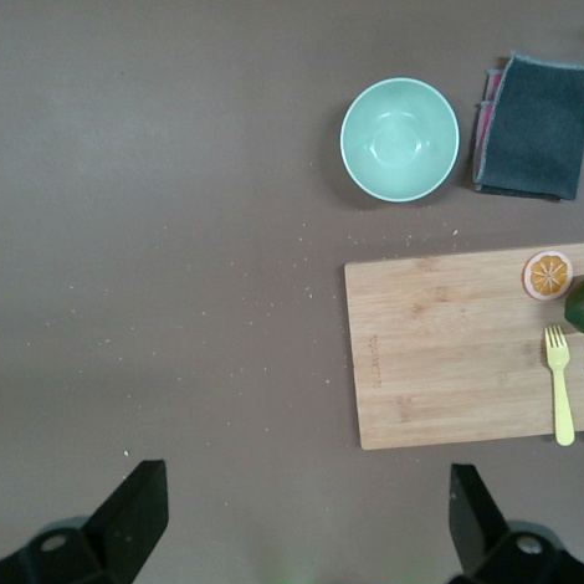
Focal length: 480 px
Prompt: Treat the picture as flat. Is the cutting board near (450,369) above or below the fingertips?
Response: above

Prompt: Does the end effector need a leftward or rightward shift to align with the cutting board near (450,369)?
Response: right

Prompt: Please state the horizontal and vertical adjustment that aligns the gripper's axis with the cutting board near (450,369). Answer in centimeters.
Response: right by 14.2 centimeters; down by 7.2 centimeters

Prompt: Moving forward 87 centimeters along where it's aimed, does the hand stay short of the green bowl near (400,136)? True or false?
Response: false

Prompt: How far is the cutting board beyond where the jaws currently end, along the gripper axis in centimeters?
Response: 41.0 centimeters

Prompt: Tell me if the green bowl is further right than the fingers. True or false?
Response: true

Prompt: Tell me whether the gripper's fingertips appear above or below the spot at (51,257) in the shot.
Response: below

